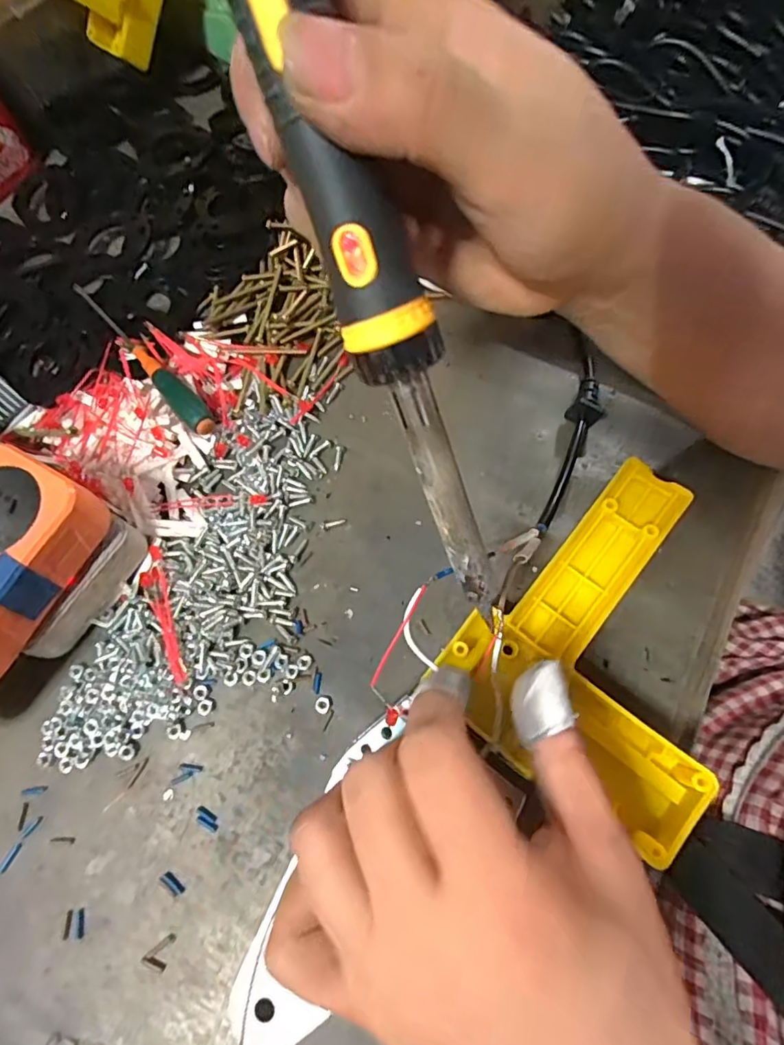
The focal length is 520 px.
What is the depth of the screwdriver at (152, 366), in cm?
32.1
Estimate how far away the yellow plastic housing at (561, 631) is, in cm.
23.7
